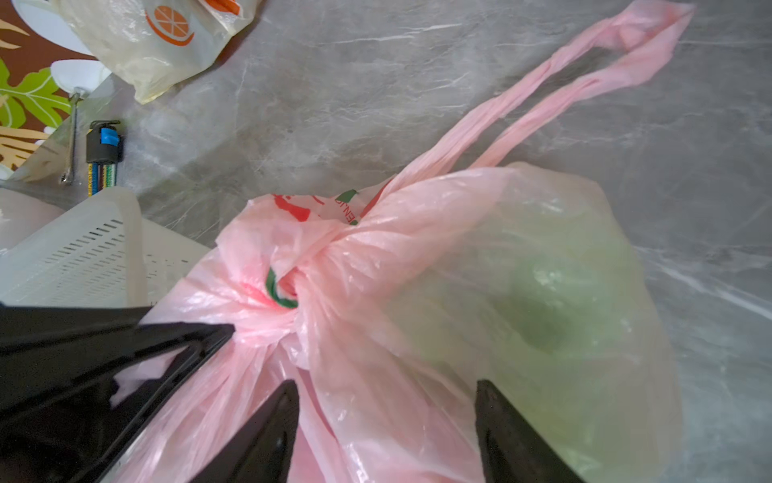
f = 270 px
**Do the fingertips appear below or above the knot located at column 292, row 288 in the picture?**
below

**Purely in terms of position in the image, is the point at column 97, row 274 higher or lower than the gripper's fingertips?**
higher

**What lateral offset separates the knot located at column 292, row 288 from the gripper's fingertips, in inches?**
left 1.5 inches

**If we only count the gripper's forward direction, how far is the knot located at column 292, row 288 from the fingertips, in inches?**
approximately 1.0 inches

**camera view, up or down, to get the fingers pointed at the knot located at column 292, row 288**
up

